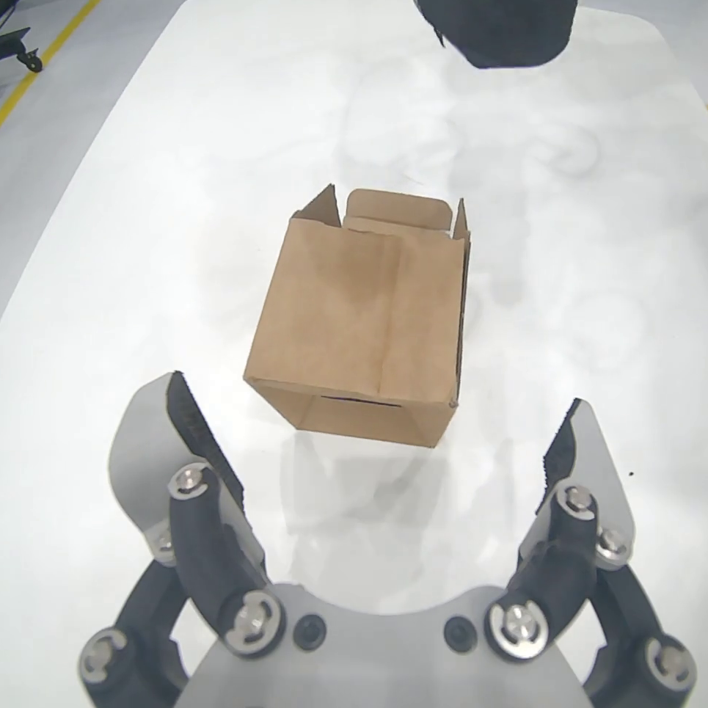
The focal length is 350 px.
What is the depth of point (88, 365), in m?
0.22
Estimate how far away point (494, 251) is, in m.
0.25
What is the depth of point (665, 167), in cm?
29.2
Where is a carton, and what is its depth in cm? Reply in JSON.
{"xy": [359, 315], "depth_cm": 13.7}
